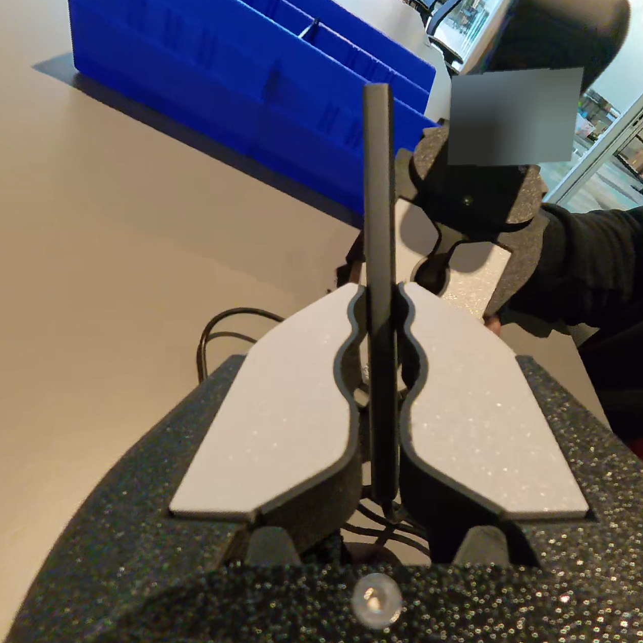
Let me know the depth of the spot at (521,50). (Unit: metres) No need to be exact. Roughly 0.15 metres from the viewpoint.
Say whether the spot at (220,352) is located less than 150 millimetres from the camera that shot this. no
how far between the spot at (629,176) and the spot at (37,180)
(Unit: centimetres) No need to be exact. Estimated: 583 centimetres.
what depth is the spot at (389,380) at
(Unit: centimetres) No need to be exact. Looks like 13 centimetres.
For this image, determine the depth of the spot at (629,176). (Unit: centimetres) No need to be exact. It's about 434 centimetres away.
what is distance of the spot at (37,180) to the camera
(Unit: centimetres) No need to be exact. About 25 centimetres.
